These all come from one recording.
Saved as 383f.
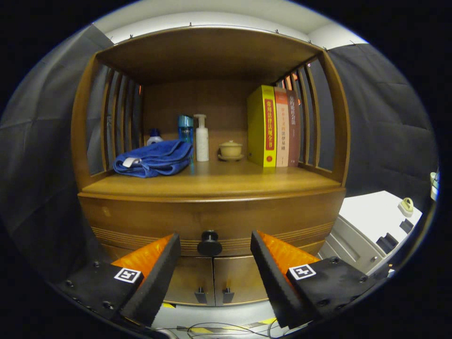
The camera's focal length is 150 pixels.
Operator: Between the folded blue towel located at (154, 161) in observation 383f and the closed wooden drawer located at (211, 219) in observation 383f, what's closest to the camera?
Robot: the closed wooden drawer
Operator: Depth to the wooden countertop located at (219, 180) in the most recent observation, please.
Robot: about 33.0 cm
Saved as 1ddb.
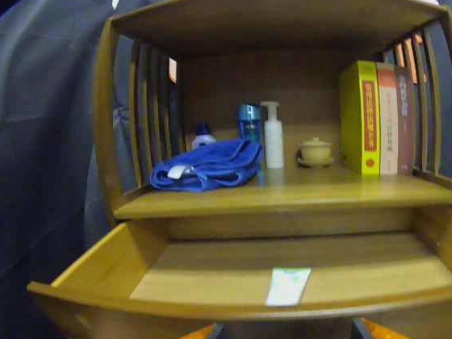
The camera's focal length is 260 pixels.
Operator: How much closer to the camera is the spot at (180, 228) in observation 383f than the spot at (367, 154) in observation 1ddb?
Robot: 27.6 cm
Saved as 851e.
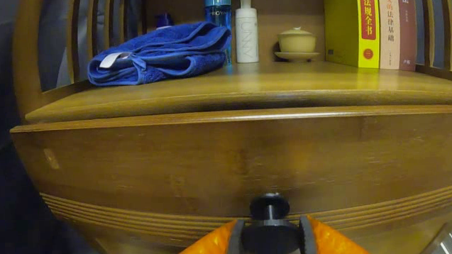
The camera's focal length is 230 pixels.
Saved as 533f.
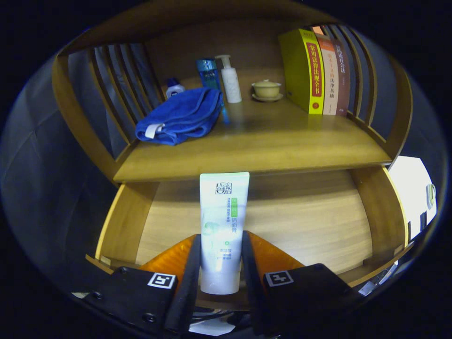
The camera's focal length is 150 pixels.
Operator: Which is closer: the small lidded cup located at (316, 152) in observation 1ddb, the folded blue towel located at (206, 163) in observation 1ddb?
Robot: the folded blue towel
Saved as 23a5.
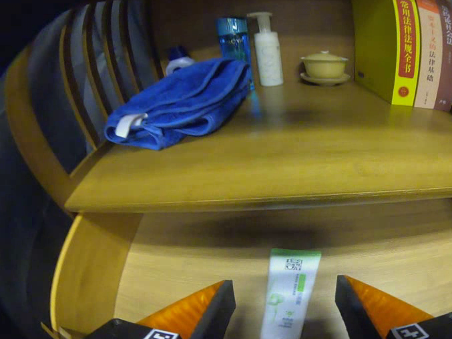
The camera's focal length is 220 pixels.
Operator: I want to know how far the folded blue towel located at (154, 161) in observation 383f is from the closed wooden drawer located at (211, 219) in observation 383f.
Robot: about 22.1 cm
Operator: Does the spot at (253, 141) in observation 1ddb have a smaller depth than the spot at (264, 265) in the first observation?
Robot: no
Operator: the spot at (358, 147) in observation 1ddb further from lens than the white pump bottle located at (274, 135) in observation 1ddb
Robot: no
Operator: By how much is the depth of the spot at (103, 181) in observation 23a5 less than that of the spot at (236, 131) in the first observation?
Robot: 38.8 cm
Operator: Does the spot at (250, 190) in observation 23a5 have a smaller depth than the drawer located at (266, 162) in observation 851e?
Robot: no
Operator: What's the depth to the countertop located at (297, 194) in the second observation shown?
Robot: about 40.7 cm
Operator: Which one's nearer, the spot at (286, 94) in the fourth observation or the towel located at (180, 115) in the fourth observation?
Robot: the towel located at (180, 115) in the fourth observation
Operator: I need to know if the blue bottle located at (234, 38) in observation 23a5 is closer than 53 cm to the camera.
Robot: yes
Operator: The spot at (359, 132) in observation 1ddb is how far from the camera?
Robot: about 54.7 cm
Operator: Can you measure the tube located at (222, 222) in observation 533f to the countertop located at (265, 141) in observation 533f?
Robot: about 20.9 cm
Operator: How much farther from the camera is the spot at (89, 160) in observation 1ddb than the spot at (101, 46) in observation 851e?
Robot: 67.6 cm
